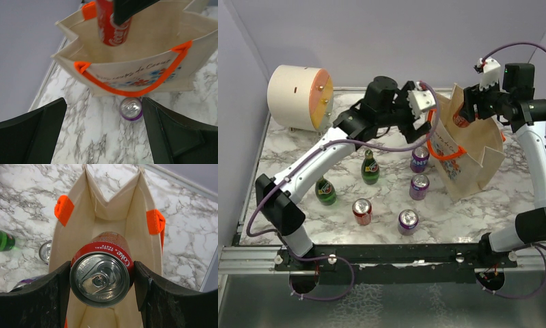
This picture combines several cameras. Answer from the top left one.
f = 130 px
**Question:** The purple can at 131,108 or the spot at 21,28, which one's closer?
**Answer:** the purple can at 131,108

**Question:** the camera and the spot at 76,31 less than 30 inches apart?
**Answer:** yes

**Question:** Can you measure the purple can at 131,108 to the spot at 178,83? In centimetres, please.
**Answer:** Approximately 20 centimetres.

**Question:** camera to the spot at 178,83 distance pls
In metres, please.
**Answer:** Roughly 0.43 metres from the viewpoint.

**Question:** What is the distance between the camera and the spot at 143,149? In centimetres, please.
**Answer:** Its depth is about 40 centimetres.

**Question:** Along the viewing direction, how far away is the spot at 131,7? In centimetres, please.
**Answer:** About 18 centimetres from the camera.

